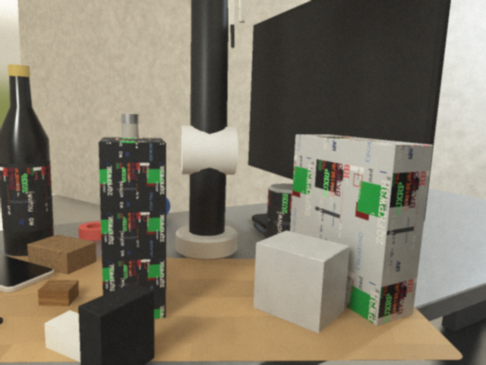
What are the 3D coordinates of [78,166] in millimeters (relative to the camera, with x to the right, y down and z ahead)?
(-1795, -170, 4311)

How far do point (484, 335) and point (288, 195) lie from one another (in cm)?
184.2

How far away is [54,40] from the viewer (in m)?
4.26

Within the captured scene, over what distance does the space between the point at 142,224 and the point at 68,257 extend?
20.4 cm

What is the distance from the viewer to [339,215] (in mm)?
507

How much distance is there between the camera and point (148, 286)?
0.45 meters

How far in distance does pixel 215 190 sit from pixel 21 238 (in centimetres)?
31.9

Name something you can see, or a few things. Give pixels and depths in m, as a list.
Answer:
- block (58, 293): 0.480 m
- box (118, 328): 0.343 m

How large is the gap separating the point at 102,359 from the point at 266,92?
76.2 centimetres

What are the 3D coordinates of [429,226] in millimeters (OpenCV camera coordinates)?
(426, 100, 903)

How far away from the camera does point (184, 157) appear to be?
2.044 feet

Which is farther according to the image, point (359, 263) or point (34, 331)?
point (359, 263)

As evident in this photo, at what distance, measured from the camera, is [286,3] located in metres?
2.76

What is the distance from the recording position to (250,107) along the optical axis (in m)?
1.06

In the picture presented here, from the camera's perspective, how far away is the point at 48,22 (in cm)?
427.7

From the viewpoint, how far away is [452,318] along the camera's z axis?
1.94 metres

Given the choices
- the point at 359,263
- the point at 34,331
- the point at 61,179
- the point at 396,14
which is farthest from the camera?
the point at 61,179
